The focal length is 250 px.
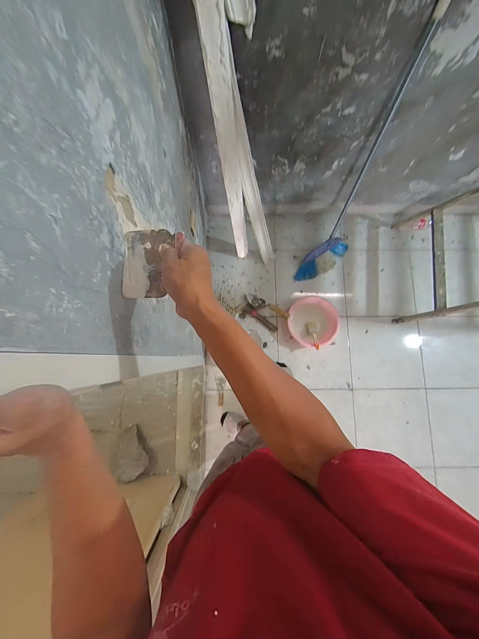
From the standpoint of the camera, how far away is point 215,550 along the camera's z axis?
27.4cm

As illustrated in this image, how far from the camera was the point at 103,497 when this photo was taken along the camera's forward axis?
269 millimetres

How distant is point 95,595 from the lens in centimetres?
26.0

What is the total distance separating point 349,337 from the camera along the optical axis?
1.409 m

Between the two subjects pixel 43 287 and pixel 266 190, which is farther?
pixel 266 190

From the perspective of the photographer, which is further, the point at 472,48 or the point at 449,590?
the point at 472,48

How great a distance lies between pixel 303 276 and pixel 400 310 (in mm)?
599

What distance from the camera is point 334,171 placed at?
1.153 metres

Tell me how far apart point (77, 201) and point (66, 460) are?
0.869 feet

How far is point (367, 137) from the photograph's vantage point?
0.966 m

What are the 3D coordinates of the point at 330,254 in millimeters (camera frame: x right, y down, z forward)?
(524, -373, 1421)

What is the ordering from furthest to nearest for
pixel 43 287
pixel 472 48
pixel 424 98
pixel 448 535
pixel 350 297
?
pixel 350 297, pixel 424 98, pixel 472 48, pixel 43 287, pixel 448 535

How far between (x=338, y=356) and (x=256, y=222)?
85.7 cm

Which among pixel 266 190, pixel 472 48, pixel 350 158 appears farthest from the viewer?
pixel 266 190

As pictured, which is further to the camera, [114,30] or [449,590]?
[114,30]

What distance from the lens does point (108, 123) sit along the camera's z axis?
333 millimetres

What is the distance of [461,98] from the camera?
2.695ft

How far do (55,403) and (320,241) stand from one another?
150.1 cm

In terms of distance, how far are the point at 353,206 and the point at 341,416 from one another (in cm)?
119.0

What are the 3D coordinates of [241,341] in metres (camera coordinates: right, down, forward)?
(0.003, 0.028, 0.308)

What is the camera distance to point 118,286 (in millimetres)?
368

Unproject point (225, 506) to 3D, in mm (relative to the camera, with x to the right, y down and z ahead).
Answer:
(-19, 257, 340)

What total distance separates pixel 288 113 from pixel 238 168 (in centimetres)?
24.2
